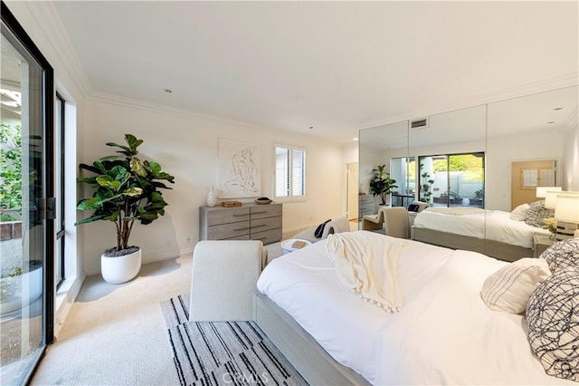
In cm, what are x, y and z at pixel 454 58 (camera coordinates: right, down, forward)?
(162, -132, 213)

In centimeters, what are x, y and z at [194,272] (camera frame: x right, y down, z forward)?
(-88, 74, 201)

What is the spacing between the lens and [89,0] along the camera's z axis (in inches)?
58.9

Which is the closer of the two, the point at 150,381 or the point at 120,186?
the point at 150,381

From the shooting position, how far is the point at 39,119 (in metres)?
1.68

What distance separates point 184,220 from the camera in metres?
3.87

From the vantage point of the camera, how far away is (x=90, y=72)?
8.18 feet

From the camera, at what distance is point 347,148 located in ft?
21.4

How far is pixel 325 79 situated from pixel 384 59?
0.67 metres

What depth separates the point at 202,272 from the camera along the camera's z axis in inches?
79.6

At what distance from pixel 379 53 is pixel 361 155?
113 inches

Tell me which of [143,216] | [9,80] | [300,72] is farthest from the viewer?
[143,216]

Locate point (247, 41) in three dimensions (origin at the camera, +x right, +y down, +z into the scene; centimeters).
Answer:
(-37, -133, 191)

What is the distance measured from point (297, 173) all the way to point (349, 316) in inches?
179

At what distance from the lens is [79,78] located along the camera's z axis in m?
2.50

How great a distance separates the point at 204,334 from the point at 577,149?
4548mm

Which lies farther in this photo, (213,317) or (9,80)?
(213,317)

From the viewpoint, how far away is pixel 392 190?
4.31 metres

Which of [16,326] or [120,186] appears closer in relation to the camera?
[16,326]

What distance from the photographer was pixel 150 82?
270cm

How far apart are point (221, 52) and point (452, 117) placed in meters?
3.53

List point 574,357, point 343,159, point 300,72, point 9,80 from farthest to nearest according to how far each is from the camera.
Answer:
1. point 343,159
2. point 300,72
3. point 9,80
4. point 574,357

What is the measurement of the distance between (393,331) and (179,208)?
3707 millimetres
